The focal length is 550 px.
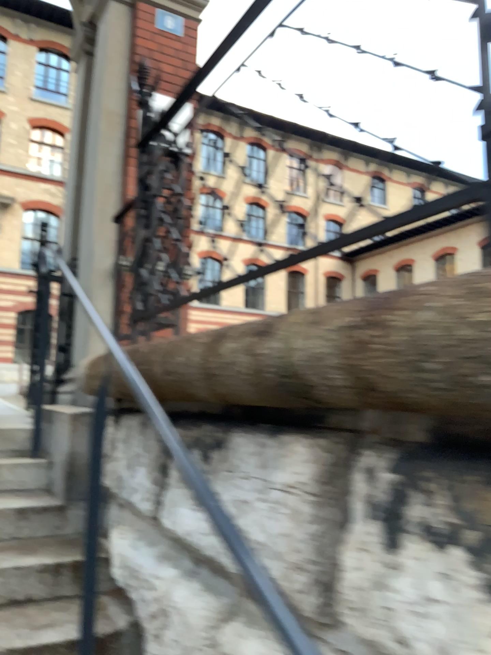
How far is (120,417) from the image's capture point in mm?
2189

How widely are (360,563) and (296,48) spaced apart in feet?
3.89

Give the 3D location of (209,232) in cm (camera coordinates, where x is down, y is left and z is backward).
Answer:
(-28, 11, -177)

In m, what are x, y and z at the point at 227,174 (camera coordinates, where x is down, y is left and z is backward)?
(-0.45, 0.05, -1.69)

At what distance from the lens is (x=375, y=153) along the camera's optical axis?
43.5 inches

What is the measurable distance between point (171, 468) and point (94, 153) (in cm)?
310

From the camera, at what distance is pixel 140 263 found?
8.05 feet

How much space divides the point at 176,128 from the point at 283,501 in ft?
5.22

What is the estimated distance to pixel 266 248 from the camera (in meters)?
1.46

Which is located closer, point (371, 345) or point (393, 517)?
point (371, 345)

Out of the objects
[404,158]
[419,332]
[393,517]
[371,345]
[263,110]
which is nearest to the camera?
[419,332]

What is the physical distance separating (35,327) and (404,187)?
7.85ft

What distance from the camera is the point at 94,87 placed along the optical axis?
170 inches

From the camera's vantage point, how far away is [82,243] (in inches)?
161

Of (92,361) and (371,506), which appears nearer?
(371,506)

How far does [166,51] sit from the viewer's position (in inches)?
160

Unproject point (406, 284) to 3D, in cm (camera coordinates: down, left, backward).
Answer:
(-6, -27, -90)

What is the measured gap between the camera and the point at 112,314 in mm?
3627

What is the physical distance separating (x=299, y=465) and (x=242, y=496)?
22 centimetres

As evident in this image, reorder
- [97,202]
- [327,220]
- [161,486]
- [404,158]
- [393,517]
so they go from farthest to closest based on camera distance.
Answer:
[97,202]
[161,486]
[327,220]
[404,158]
[393,517]

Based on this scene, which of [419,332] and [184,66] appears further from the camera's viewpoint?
[184,66]

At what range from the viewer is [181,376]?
1383 millimetres

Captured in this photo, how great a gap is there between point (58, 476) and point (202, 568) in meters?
1.28
